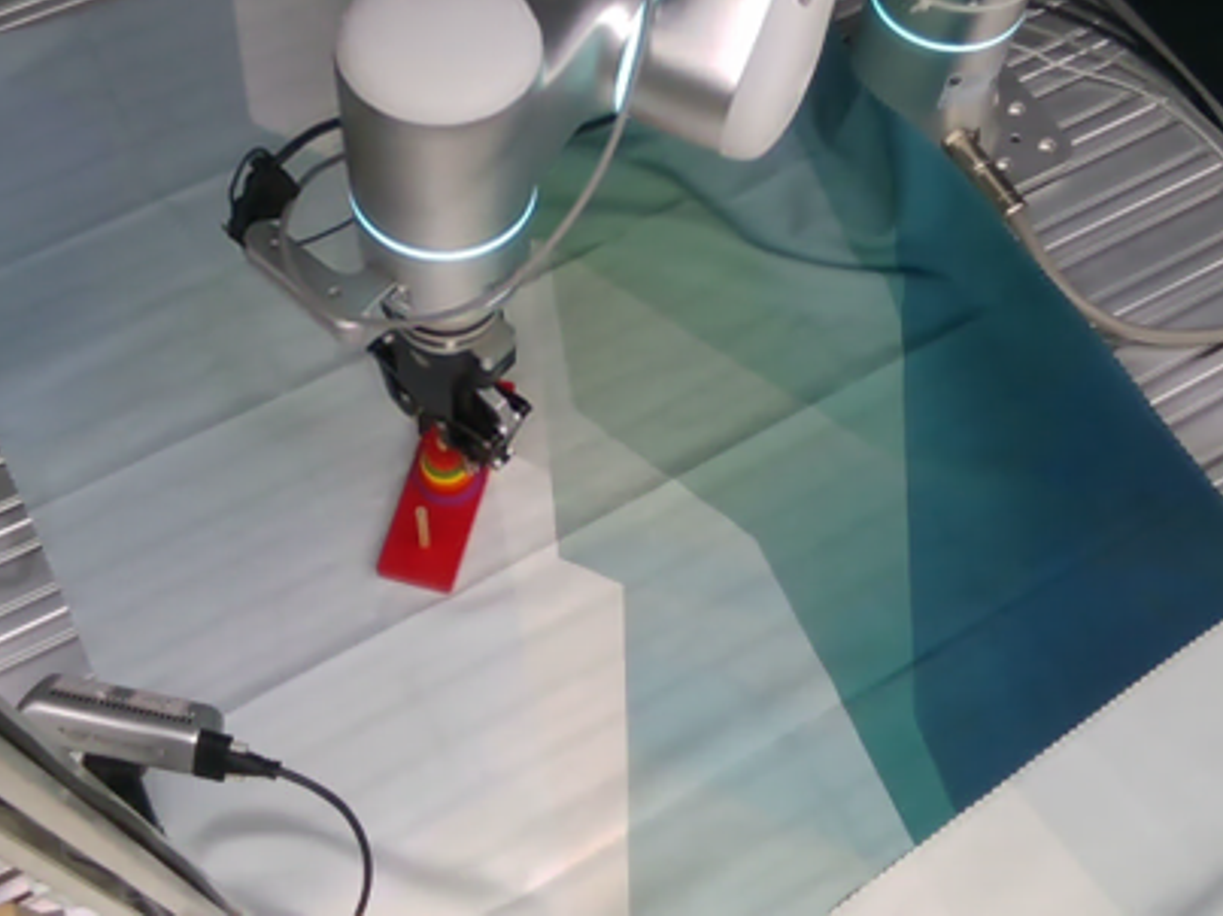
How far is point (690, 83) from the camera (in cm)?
70.3
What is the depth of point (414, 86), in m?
0.613
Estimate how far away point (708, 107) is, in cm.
70.8
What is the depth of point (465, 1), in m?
0.607
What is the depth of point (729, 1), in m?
0.683
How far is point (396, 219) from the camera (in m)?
0.707
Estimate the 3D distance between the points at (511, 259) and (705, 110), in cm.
13.5
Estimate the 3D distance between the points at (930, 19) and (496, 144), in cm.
53.1
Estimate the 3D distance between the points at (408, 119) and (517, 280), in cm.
17.9
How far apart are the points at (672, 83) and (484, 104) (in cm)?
12.0
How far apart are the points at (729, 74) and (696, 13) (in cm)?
3.4
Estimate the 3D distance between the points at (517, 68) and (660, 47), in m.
0.104
